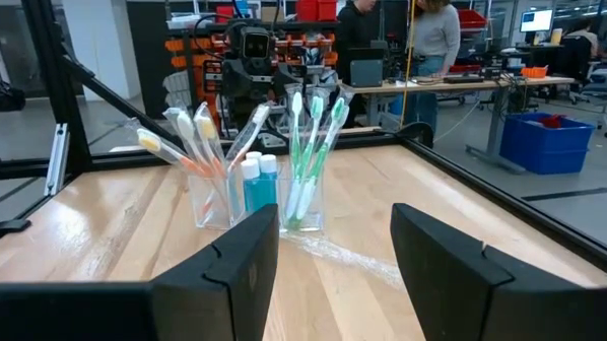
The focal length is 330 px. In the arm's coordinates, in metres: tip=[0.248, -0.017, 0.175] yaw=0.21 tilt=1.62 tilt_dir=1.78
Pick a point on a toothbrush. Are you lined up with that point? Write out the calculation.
Toothbrush: at (327, 143)
Spot straight below the gripper: below the picture
Gap right in the picture ≈ 0.019 m
Gap up in the picture ≈ 0.369 m
Picture right, in the arm's axes = (cos(yaw), sin(yaw)) = (cos(0.21), sin(0.21)) = (0.978, 0.208)
Picture up, in the arm's axes = (-sin(yaw), cos(yaw)) = (-0.208, 0.978)
Move = gap right × picture right + gap up × picture up = 0.019 × (0.978, 0.208) + 0.369 × (-0.208, 0.978) = (-0.058, 0.365) m
New position = tip + move = (0.248, -0.017) + (-0.058, 0.365) = (0.190, 0.348) m
Distance to move = √((-0.058)² + 0.365²) = 0.370 m
Lined up (within 0.02 m)? 0.370 ≥ 0.02, so no
